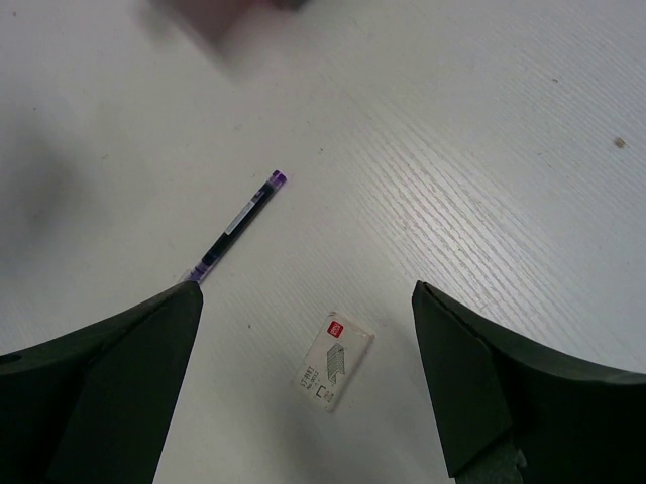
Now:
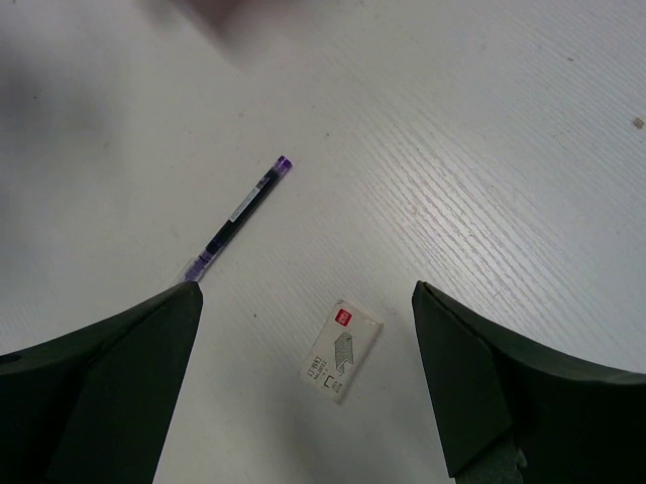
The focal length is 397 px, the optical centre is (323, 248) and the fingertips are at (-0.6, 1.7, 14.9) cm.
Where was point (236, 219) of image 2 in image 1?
[231, 231]
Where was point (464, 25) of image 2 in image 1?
[454, 45]
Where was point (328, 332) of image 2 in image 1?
[320, 343]
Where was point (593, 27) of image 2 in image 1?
[576, 50]
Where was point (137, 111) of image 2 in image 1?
[135, 124]
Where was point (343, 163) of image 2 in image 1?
[336, 178]
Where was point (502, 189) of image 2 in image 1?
[489, 204]
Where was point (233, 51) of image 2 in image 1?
[230, 67]
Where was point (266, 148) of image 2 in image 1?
[262, 162]
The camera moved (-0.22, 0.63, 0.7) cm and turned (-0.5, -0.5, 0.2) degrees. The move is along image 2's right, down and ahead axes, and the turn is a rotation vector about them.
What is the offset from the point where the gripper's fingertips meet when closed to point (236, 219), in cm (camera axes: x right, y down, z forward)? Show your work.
In image 1: (231, 231)
Lens distortion: small
Without the rotation = (231, 231) rotated by (0.5, 0.5, -0.2) degrees = (235, 228)
Disparity in y = 228 - 219 = 9 px, too small to triangulate
Depth by eye ≈ 27.6 cm
Right of the camera = (x - centre x) * depth / focal length = (236 - 323) * 27.6 / 397 = -6.0 cm
Down from the camera = (y - centre y) * depth / focal length = (219 - 248) * 27.6 / 397 = -2.0 cm
From the fingertips = (right, down, depth) - fingertips = (-6.0, -2.0, 27.6) - (-0.6, 1.7, 14.9) = (-5.4, -3.7, 12.7) cm
Would closing now pinch that exact spot? no
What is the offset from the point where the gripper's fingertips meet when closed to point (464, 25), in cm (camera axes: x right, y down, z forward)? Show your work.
In image 1: (454, 45)
Lens distortion: small
Without the rotation = (454, 45) rotated by (0.5, 0.5, -0.2) degrees = (458, 40)
Disparity in y = 40 - 25 = 15 px
Pixels from centre = 40 - 248 = -208 px
Depth = (focal length * move down - pixels from centre * move ahead) / disparity = (397 * 0.63 - (-208) * 0.7) / 15 = (250.11 - (-145.6)) / 15 = 395.71 / 15 = 26.4 cm
Right of the camera ≈ 9.5 cm
Down from the camera ≈ -15.0 cm
From the fingertips = (right, down, depth) - fingertips = (9.5, -15.0, 26.4) - (-0.6, 1.7, 14.9) = (10.1, -16.7, 11.5) cm
Would closing now pinch that exact spot? no
